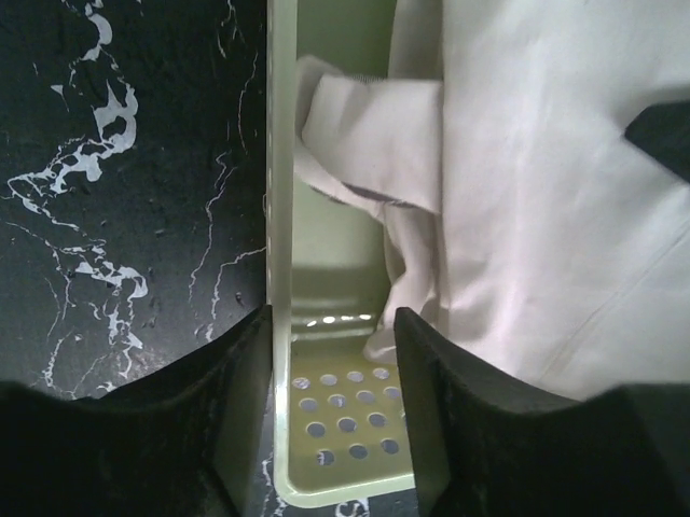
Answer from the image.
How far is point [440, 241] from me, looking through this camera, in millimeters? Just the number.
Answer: 168
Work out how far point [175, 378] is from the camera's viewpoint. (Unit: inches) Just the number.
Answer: 3.2
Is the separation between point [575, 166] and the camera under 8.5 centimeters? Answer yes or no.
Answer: no
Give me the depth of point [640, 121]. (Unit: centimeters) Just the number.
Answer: 13.6
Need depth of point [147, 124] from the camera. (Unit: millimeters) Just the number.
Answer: 175
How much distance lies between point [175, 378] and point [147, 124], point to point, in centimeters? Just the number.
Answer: 13.1
